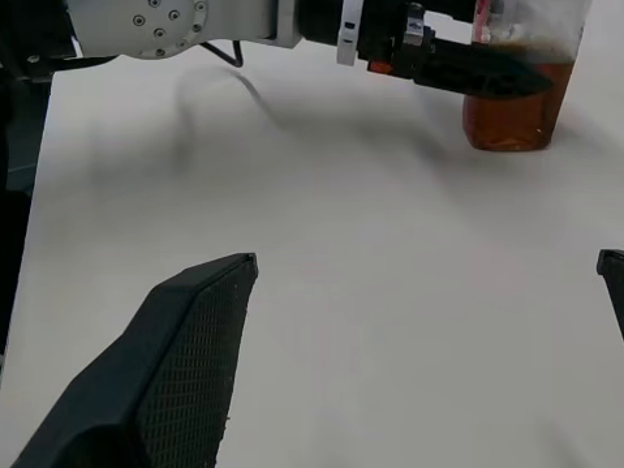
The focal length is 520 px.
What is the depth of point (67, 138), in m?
0.348
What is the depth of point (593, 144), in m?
0.337
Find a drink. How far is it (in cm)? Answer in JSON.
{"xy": [516, 123], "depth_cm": 31.6}
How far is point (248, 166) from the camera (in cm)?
32.7
